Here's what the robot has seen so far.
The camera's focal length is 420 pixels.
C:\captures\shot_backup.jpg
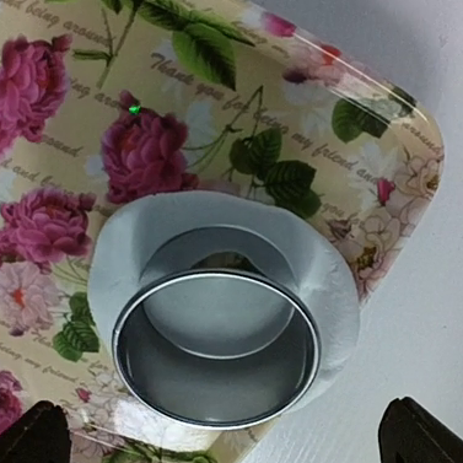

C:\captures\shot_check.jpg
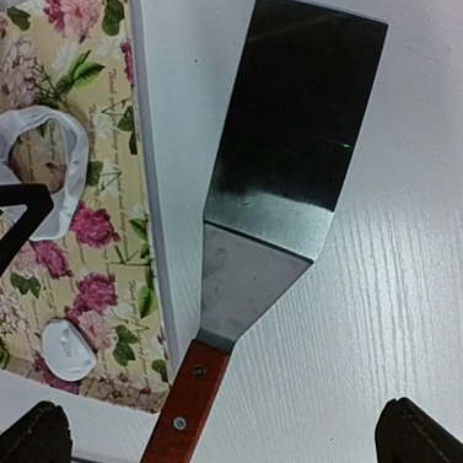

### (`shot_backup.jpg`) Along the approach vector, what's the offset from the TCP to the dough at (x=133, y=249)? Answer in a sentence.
Looking down the gripper's axis, the fingertips are behind the dough at (x=133, y=249) by 6.4 cm.

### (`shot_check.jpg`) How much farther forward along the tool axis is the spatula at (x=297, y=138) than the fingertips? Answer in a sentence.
The axial distance from the jaws to the spatula at (x=297, y=138) is 15.0 cm.

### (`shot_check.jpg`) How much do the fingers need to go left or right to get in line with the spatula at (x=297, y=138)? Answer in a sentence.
The side offset from the fingertips to the spatula at (x=297, y=138) works out to 3.5 cm right.

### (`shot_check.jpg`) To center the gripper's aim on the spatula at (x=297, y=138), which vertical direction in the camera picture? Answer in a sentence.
For pointing at the spatula at (x=297, y=138), the required shift in the wrist image is up.

